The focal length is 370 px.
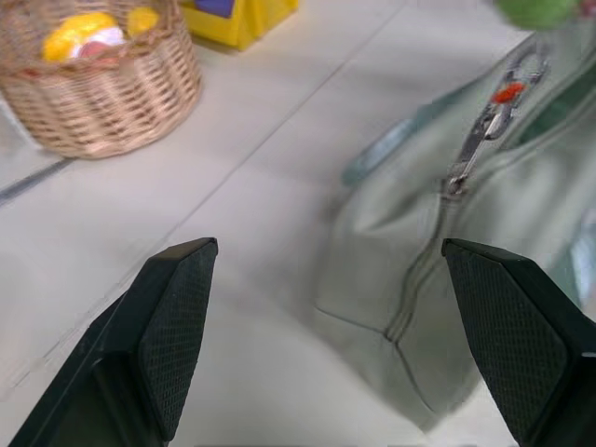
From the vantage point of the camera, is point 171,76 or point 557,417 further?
point 171,76

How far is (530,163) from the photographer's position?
0.431 feet

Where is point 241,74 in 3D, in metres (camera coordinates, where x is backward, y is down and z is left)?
(-0.438, -0.179, 0.066)

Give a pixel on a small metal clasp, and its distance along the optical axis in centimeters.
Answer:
[491, 120], 14.5 centimeters

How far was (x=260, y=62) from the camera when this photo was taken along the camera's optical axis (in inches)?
17.75

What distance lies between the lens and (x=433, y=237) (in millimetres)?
143

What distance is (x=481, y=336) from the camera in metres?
0.082

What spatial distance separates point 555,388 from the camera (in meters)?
0.061

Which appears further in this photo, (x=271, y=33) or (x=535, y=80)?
(x=271, y=33)

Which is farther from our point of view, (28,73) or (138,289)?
(28,73)

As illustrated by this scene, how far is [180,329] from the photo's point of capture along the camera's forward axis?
74mm

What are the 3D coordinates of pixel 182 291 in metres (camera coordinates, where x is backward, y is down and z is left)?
(-0.077, 0.014, 0.024)

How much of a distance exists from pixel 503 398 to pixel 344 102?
0.363 metres

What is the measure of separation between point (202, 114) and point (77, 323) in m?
0.241

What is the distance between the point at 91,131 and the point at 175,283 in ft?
1.070

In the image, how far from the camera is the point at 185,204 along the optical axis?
326mm

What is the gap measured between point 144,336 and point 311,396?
188 mm

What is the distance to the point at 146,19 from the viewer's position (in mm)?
377
